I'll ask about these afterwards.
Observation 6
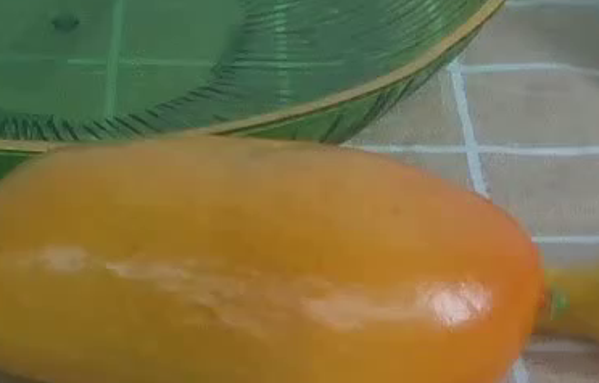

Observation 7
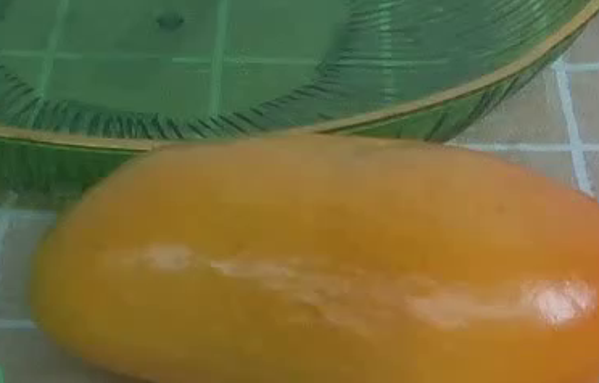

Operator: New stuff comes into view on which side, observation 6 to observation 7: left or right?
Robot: left
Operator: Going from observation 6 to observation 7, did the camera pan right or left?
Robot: left
